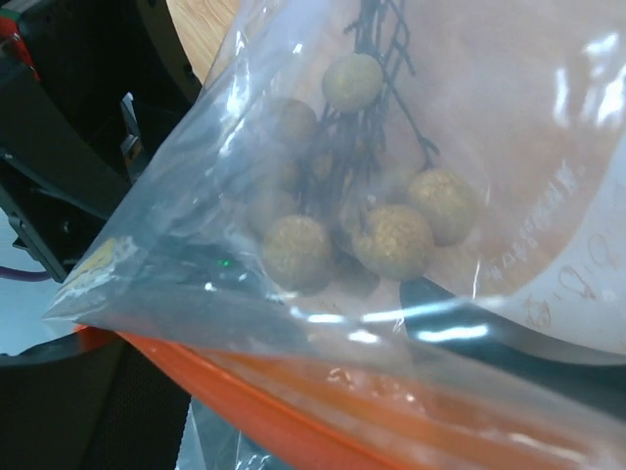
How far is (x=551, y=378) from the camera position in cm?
5.8

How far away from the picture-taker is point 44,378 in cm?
5.5

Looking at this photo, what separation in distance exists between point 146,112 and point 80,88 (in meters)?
0.033

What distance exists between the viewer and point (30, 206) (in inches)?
4.84

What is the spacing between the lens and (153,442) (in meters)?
0.092

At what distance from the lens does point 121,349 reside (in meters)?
0.081

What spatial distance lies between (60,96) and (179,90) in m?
0.044

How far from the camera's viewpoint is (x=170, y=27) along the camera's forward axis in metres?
0.154

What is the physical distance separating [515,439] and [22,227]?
0.154 m

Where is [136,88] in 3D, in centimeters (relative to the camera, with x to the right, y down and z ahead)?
(-7.4, -6.2, 16.1)

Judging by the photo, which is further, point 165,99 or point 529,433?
point 165,99

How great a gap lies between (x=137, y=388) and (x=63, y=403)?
26 millimetres

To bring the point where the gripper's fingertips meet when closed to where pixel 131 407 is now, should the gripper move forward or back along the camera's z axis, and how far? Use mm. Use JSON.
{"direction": "back", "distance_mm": 68}

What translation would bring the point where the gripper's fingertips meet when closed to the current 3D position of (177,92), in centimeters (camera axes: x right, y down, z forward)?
(-5.4, -7.9, 0.9)

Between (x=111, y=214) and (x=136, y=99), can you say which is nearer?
(x=111, y=214)

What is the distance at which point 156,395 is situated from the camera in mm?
94

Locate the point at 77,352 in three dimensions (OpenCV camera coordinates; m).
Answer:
(-0.045, 0.023, 0.074)

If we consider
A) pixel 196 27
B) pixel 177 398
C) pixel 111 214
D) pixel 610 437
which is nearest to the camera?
pixel 610 437

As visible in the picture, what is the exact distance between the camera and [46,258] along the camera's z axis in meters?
0.145

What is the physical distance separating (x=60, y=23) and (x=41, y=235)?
0.232ft

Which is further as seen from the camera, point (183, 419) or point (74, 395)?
point (183, 419)

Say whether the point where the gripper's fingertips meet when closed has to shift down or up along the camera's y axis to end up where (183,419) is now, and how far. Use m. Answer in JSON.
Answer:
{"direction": "down", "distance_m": 0.036}

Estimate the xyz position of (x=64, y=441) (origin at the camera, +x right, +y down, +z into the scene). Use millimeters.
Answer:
(-41, 35, 62)

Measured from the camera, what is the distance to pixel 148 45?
0.145 metres

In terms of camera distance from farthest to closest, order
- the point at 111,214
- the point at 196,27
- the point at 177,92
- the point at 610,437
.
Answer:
the point at 196,27 → the point at 177,92 → the point at 111,214 → the point at 610,437

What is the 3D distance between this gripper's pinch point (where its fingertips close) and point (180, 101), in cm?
9.4
